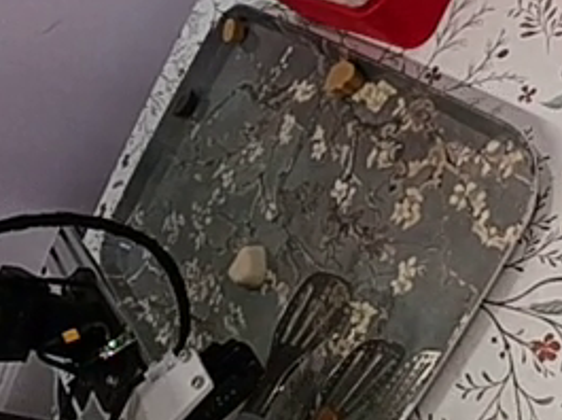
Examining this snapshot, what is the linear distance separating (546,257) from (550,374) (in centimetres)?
6.4

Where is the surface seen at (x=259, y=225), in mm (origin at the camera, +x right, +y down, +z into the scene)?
(-17, 12, 567)

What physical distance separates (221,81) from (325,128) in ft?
0.610

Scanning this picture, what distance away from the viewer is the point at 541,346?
35.6cm

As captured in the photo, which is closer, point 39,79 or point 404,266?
point 404,266

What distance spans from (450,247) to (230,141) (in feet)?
0.928

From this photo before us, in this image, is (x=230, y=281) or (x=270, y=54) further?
(x=270, y=54)

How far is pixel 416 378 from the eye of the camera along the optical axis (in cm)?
40.7

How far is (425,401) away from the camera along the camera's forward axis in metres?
0.402

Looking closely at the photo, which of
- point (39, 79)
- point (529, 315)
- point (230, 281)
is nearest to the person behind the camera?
point (529, 315)

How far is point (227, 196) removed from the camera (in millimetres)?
616

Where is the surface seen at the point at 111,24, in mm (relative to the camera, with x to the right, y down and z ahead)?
(-207, -221, 841)

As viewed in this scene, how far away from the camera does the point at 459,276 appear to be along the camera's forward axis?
40.7cm

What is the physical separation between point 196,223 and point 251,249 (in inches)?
4.42

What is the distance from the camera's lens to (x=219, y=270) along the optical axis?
1.937 feet

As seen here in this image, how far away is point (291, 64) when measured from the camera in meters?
0.607

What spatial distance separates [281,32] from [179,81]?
0.604 feet

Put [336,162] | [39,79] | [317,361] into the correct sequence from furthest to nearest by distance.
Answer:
[39,79] → [336,162] → [317,361]

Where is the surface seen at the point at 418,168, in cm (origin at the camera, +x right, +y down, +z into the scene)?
(8.8, -2.6, 45.7)

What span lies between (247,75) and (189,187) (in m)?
0.117

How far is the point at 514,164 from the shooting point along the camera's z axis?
401 mm

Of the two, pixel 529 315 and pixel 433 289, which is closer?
pixel 529 315

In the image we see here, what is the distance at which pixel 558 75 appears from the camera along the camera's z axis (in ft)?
1.303
